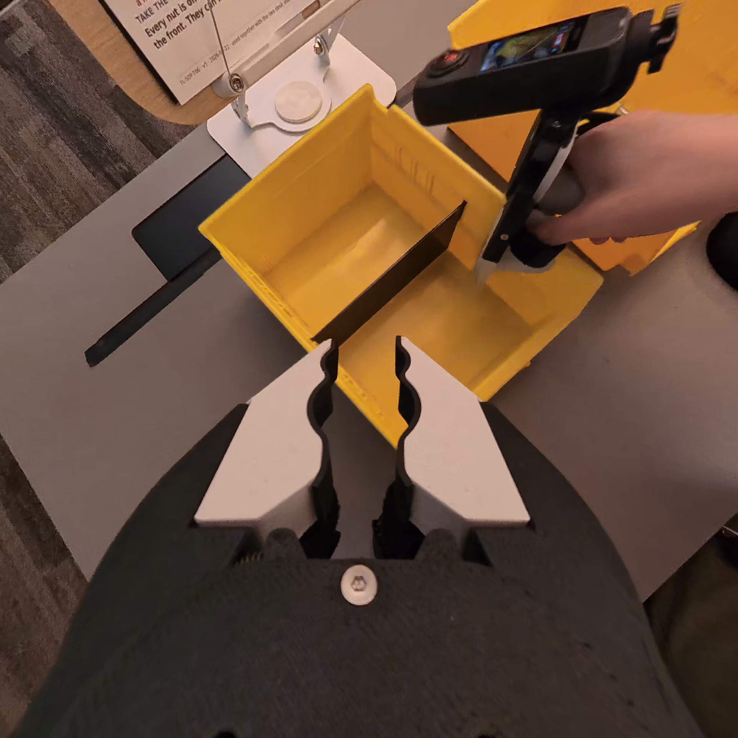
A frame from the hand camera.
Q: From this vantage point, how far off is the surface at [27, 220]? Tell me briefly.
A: The z-distance from the camera to the surface at [27, 220] is 51.7 in.
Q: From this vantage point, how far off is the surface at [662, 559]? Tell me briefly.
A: The z-distance from the camera to the surface at [662, 559] is 11.8 in.
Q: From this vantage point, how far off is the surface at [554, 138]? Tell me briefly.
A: The z-distance from the camera to the surface at [554, 138] is 7.2 in.
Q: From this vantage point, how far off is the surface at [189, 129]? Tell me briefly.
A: The z-distance from the camera to the surface at [189, 129] is 51.5 in.
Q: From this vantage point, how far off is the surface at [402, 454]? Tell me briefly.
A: The z-distance from the camera to the surface at [402, 454] is 3.0 in.
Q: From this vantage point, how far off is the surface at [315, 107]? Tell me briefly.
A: The z-distance from the camera to the surface at [315, 107] is 15.8 in.
